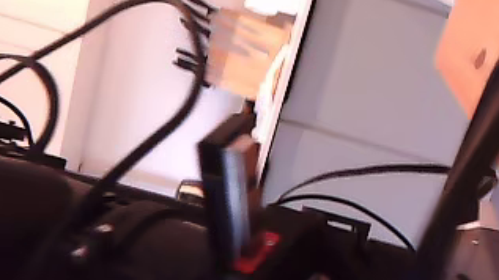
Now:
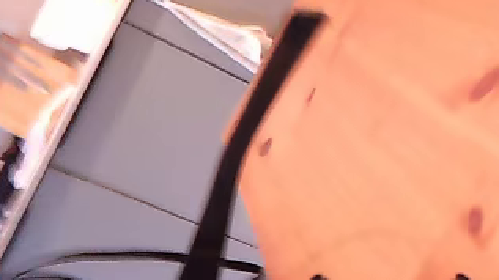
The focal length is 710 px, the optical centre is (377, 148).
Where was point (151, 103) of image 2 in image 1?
[358, 50]
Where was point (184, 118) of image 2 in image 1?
[389, 60]
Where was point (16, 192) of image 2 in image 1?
[256, 146]
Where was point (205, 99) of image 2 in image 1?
[406, 39]
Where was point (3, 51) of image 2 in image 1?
[225, 24]
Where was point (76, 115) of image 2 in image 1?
[294, 71]
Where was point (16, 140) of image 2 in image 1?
[248, 103]
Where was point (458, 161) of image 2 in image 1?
out of view
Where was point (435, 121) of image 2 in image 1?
out of view
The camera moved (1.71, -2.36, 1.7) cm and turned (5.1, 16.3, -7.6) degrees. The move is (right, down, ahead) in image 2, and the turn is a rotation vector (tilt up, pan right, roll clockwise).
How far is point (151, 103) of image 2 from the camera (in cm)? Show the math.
Same point in image 1: (358, 50)
Lens distortion: small
Without the rotation = (358, 50) rotated by (-5.1, -16.3, 7.6) degrees = (160, 95)
Disparity in x = 160 - 151 = 9 px, too small to triangulate
Depth ≈ 209.3 cm
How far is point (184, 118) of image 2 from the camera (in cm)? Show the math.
Same point in image 1: (389, 60)
Lens distortion: small
Without the rotation = (389, 60) rotated by (-5.1, -16.3, 7.6) degrees = (191, 111)
Disparity in x = 191 - 184 = 7 px, too small to triangulate
Depth ≈ 212.8 cm
